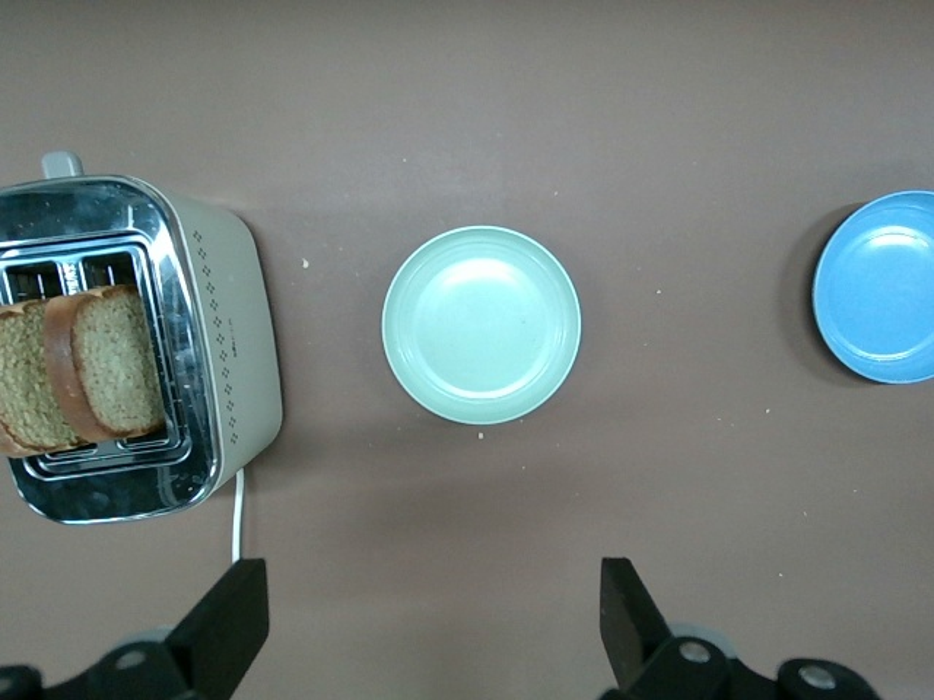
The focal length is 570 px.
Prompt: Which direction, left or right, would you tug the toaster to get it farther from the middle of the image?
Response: left

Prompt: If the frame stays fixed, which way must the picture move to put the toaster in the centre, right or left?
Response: right

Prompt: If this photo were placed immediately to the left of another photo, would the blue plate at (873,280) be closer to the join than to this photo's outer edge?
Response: yes

